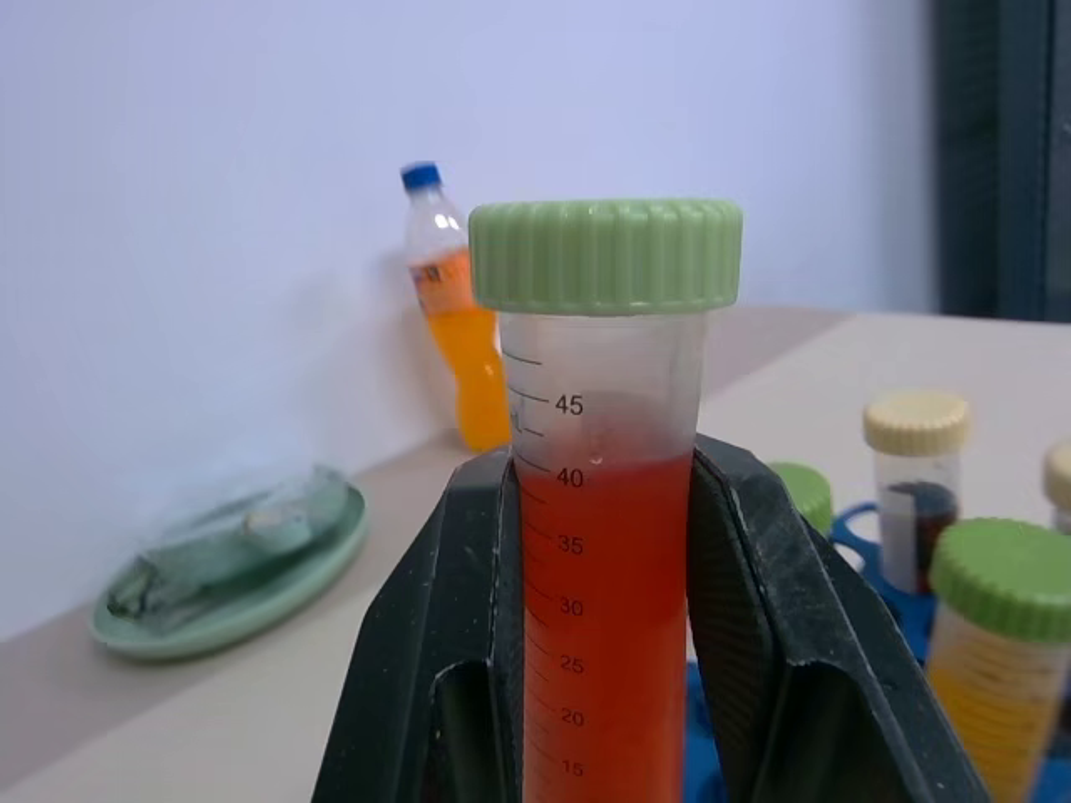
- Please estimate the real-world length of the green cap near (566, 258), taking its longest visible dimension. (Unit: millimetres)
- 30 millimetres
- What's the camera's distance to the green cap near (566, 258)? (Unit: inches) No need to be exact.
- 3 inches
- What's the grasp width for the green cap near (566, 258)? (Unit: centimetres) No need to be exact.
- 1 centimetre
